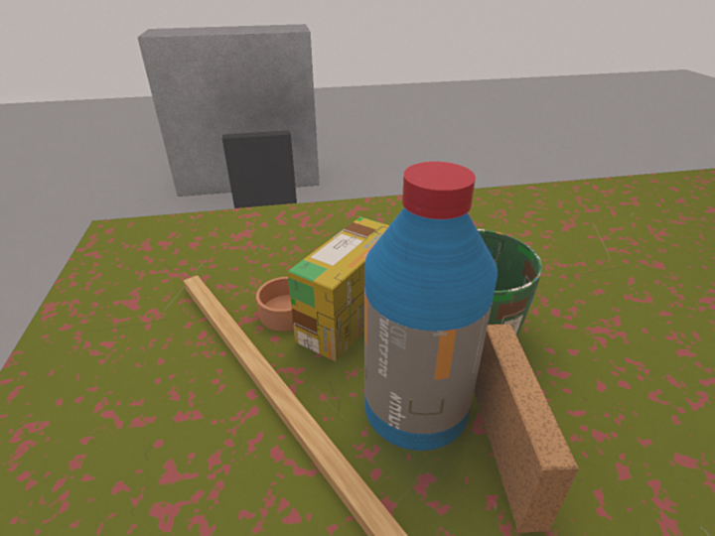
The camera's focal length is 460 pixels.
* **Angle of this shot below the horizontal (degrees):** 35
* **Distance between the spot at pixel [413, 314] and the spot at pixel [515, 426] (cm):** 8
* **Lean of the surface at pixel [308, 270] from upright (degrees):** 90
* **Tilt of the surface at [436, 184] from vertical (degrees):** 90
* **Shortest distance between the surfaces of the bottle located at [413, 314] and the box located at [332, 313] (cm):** 3
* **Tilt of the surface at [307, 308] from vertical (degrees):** 0
